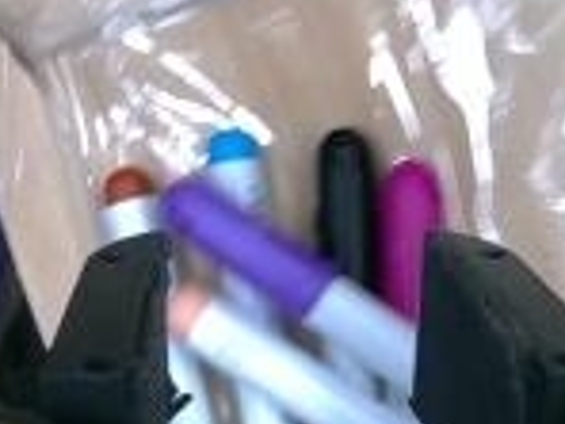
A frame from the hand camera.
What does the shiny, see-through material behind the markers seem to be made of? Clear plastic
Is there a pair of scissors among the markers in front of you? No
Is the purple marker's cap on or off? On
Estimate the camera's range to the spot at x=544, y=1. 9.3 in
